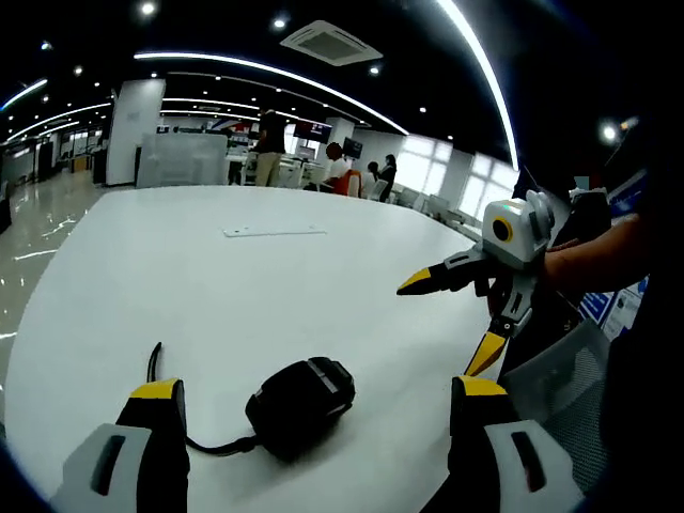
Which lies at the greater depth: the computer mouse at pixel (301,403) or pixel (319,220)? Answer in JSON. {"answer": "pixel (319,220)"}
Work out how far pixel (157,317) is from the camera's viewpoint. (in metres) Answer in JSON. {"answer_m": 0.228}
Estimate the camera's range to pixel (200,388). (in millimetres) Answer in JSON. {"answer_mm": 177}
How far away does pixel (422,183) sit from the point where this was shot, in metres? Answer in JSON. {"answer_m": 5.767}
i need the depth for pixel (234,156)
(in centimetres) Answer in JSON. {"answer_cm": 314.0}
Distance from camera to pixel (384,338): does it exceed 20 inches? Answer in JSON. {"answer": false}
